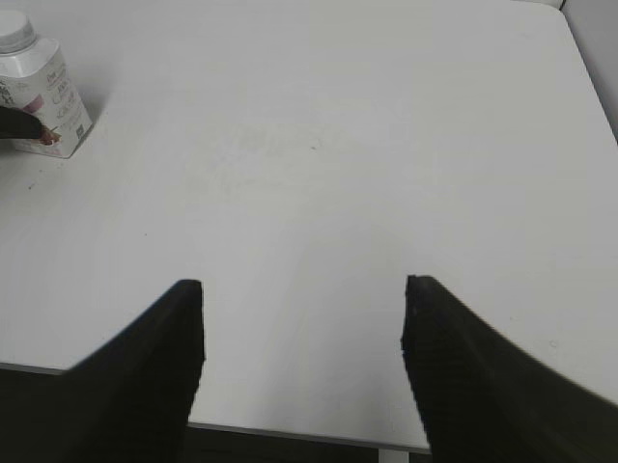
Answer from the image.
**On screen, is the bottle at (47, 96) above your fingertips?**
Yes.

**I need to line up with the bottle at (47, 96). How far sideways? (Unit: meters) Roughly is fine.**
Close to 0.21 m left.

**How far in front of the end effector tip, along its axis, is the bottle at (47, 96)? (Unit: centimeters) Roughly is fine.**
31 cm in the pointing direction.

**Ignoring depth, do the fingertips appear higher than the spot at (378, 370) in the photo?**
Yes.

